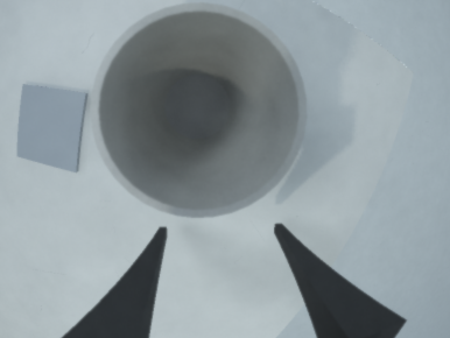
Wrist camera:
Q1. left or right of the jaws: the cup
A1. left

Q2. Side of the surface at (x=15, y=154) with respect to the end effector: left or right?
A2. left

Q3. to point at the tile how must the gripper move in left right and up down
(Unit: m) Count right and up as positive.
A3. (-0.13, 0.07)

